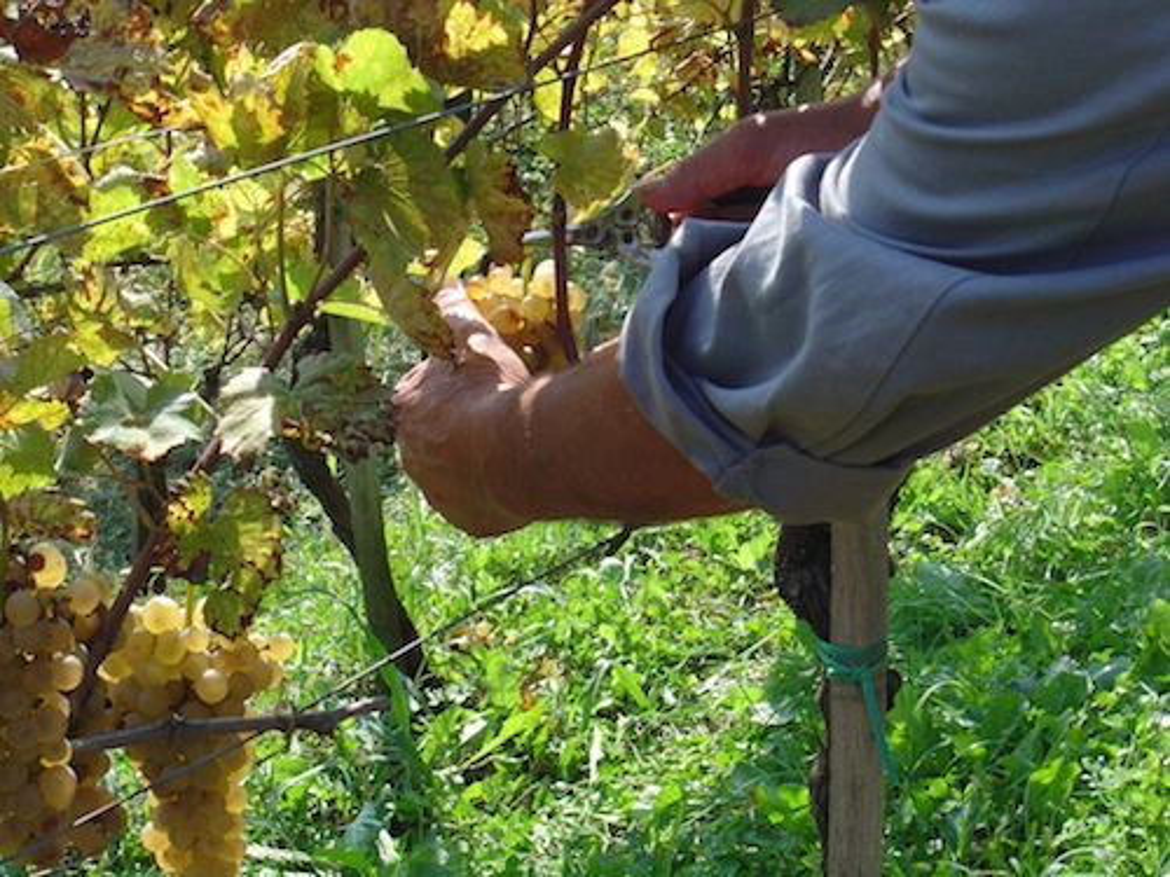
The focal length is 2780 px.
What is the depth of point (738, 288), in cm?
137.8
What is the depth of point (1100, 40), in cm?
121.8
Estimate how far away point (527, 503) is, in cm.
155.5
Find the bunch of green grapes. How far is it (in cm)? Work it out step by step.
Position in the image: (527, 312)
Endpoints: (487, 274), (567, 361)
Span in the image = √((567 − 487)² + (361 − 274)²) = 118 px
Real span ≈ 7.4 cm
Distance = focal length × real span / span in the image = 2780 × 7.4 / 118 = 174.3 cm
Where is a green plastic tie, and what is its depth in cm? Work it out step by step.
Position in the image: (862, 677)
Endpoints: (845, 646), (897, 779)
Span in the image = √((897 − 845)² + (779 − 646)²) = 143 px
Real span ≈ 9.9 cm
Distance = focal length × real span / span in the image = 2780 × 9.9 / 143 = 192.5 cm
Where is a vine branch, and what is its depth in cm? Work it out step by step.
Position in the image: (230, 726)
Endpoints: (71, 742), (389, 705)
Span in the image = √((389 − 71)² + (742 − 705)²) = 320 px
Real span ≈ 17.7 cm
Distance = focal length × real span / span in the image = 2780 × 17.7 / 320 = 153.8 cm
